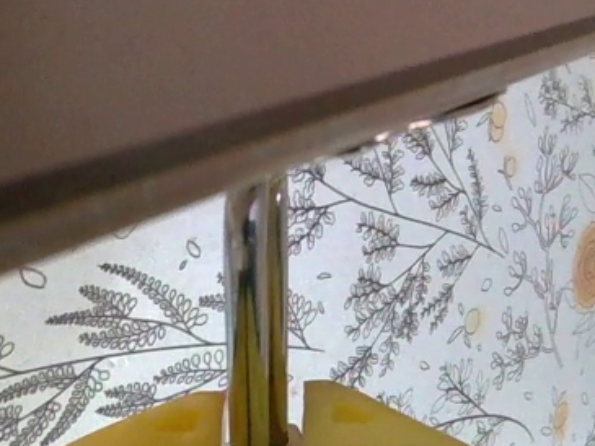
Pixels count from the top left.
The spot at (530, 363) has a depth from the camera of 254 millimetres.
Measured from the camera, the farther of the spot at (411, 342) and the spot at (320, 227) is the spot at (411, 342).
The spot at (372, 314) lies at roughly 180 millimetres from the camera.
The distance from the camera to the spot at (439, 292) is 202 millimetres.
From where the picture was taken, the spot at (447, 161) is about 197 millimetres away.
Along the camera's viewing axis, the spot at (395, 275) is 185 millimetres out.
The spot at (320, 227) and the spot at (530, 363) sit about 137 millimetres from each other.
